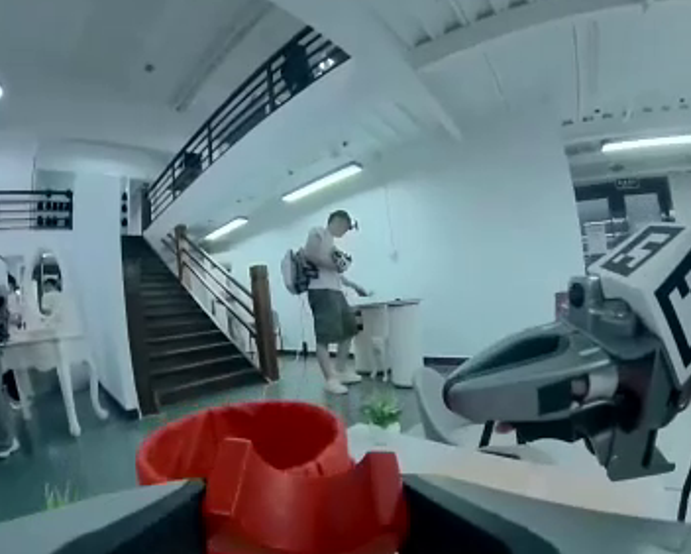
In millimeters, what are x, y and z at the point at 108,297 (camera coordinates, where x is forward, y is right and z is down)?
(2024, -1975, 99)

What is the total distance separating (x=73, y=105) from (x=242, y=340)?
18.540ft

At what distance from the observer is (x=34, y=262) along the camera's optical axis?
1.847 meters

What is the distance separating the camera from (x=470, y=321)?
3.068 metres

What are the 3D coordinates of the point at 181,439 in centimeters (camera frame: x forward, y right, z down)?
(22.5, -15.5, 15.2)

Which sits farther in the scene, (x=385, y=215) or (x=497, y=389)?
(x=385, y=215)

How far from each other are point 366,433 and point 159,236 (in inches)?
224.54

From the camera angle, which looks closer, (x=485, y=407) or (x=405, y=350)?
(x=485, y=407)

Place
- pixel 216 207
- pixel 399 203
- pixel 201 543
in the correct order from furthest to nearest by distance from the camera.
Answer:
1. pixel 216 207
2. pixel 399 203
3. pixel 201 543

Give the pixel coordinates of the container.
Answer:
(236, 433)

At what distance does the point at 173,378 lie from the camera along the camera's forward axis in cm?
248.2

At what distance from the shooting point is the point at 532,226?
2.737 m

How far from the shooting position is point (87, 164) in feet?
16.353

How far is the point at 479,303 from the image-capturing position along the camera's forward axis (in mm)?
3020

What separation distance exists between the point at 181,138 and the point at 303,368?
19.839ft

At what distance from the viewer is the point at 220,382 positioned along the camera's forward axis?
269.3 centimetres

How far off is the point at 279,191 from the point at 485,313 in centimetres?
319.9

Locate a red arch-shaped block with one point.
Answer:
[305, 499]

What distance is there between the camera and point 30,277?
1805mm
